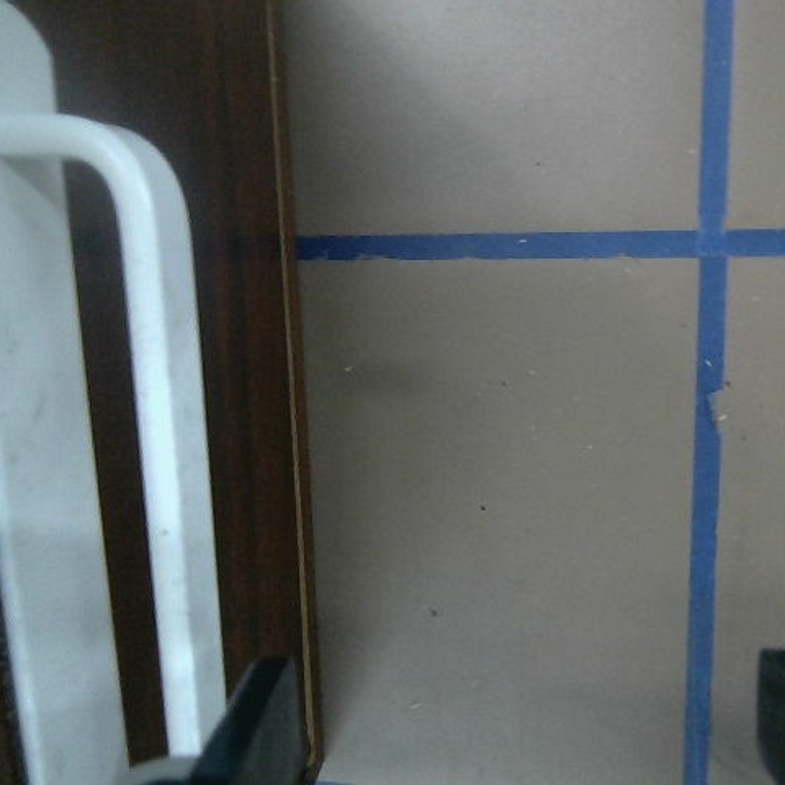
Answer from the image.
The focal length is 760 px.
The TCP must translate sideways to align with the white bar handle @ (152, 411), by 2.7 in left.
